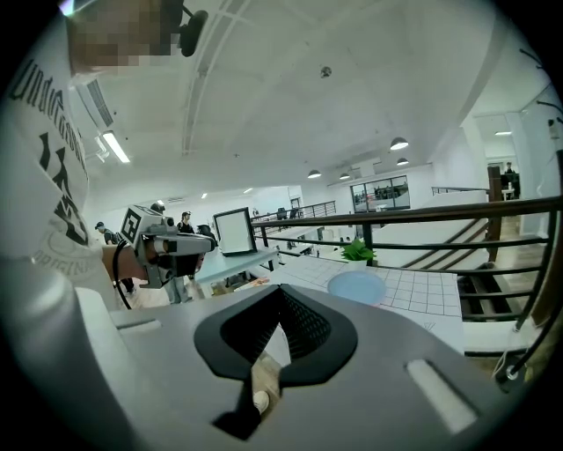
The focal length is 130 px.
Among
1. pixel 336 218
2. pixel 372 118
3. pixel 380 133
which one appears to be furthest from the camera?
pixel 380 133

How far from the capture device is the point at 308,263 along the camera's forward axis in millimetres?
930

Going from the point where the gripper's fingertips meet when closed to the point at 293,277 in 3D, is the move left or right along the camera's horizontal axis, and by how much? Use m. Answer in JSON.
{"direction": "right", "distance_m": 0.071}

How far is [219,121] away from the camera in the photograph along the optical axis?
2.64 m

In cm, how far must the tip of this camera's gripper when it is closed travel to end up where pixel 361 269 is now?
70.4

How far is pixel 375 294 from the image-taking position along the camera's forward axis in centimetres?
45.1

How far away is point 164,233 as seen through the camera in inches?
8.64

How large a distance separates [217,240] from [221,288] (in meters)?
1.27

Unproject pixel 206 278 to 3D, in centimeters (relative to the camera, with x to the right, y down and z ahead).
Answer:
(-60.9, 46.6, 91.7)

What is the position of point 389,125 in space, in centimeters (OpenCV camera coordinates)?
(356.0, -317.2, 317.5)

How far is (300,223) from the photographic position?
4.268ft

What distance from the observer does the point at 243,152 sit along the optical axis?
161.65 inches

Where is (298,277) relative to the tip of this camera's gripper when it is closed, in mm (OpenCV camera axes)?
(102, 296, 667)

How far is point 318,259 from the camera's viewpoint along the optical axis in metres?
0.97

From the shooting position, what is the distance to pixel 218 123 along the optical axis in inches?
105.60

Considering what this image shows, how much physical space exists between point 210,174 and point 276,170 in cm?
246.3

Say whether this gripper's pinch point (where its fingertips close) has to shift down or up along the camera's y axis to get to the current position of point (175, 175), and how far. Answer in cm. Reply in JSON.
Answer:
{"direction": "up", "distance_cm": 134.7}

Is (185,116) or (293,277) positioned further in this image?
(185,116)

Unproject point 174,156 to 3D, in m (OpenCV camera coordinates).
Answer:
(-3.173, -1.860, 3.024)

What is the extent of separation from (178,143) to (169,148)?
14.63 inches

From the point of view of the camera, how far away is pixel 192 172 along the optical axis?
3421 mm

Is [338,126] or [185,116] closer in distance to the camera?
[185,116]

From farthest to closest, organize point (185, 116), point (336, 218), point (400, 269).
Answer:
1. point (185, 116)
2. point (336, 218)
3. point (400, 269)

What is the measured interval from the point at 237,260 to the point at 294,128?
405.3cm

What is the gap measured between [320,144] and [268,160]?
215.9 cm

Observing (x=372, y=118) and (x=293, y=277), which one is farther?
(x=372, y=118)

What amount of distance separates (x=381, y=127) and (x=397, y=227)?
393.5 centimetres
